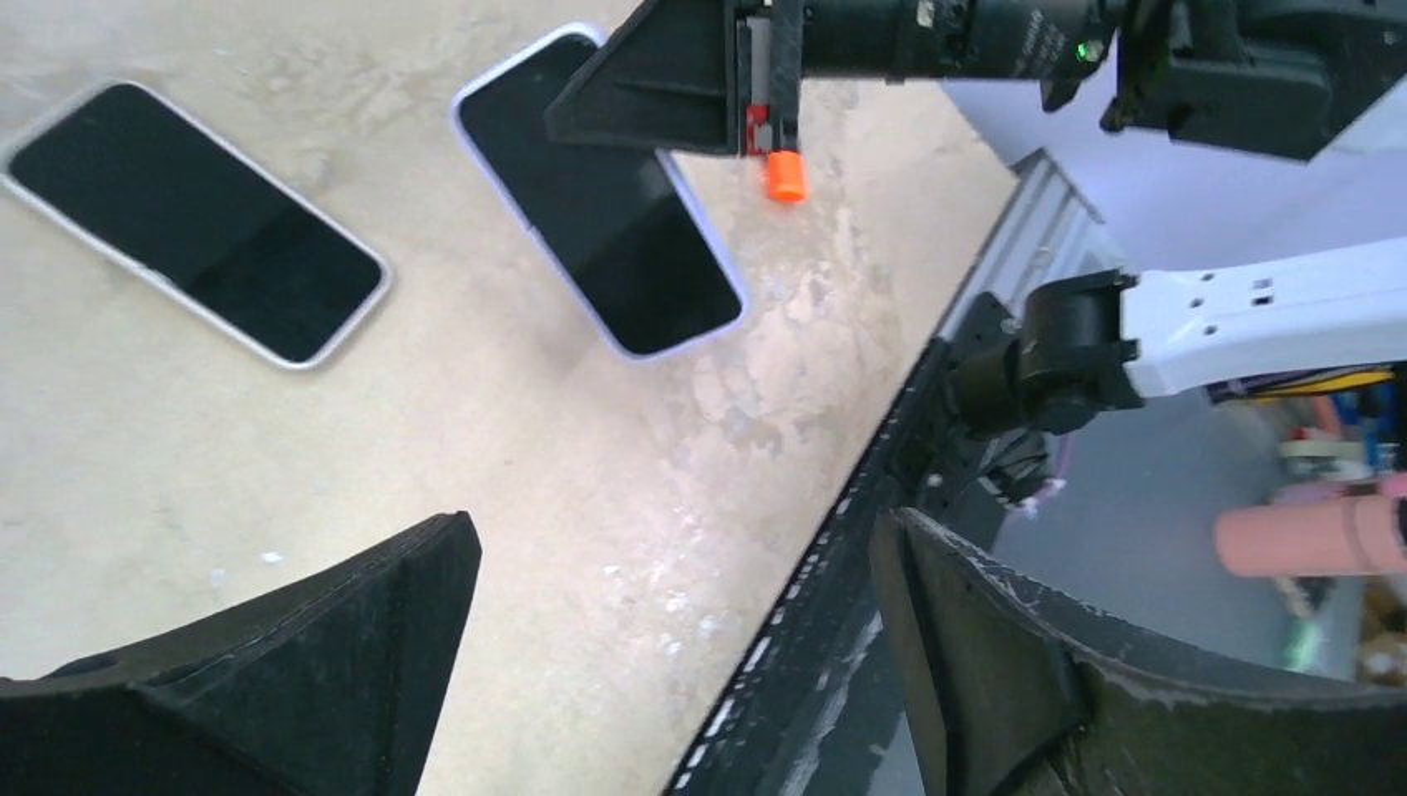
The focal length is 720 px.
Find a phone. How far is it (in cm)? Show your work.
Position in the image: (120, 166)
Edges: (155, 285), (242, 156)
Size in the image = sqrt((242 - 155)^2 + (285 - 156)^2) = 156 px
Real size ≈ 7.5 cm
Depth = focal length * real size / size in the image = 720 * 7.5 / 156 = 34.6 cm
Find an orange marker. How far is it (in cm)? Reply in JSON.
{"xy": [788, 173], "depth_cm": 51.4}
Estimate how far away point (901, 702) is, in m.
0.460
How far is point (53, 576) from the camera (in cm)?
28.8
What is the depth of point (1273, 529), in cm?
63.6
